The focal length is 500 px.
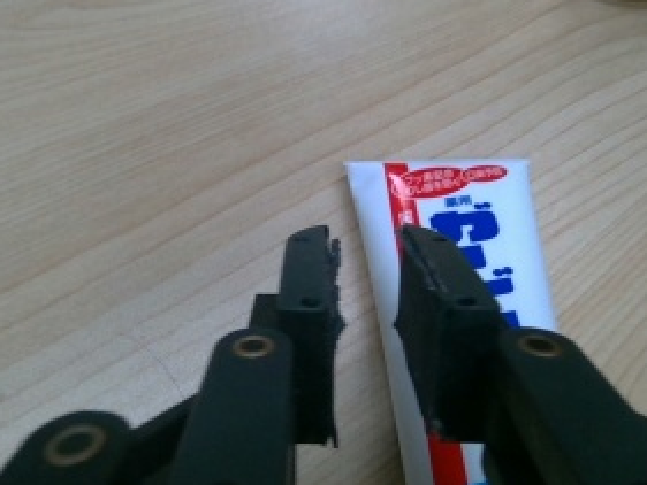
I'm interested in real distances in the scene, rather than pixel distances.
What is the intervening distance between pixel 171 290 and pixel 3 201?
6.6 cm

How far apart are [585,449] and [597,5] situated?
0.222 metres

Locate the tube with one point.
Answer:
(468, 249)

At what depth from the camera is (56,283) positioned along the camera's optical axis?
15.1 centimetres

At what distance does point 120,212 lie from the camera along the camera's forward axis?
0.162m

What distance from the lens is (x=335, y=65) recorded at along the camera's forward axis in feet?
0.633

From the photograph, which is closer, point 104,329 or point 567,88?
point 104,329

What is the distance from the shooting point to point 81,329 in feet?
0.480

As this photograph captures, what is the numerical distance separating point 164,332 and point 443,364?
95 mm

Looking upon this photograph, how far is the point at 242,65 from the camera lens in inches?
7.49

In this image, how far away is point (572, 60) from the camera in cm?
20.1

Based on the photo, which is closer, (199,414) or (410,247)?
(199,414)

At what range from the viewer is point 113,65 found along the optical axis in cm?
18.7

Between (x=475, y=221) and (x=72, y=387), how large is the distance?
0.413 feet

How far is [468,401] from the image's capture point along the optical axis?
0.266 feet

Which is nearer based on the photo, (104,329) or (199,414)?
(199,414)

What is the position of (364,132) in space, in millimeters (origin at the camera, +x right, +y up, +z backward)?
(15, 40, -181)

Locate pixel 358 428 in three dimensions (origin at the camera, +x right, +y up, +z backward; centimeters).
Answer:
(1.0, -5.2, -14.0)
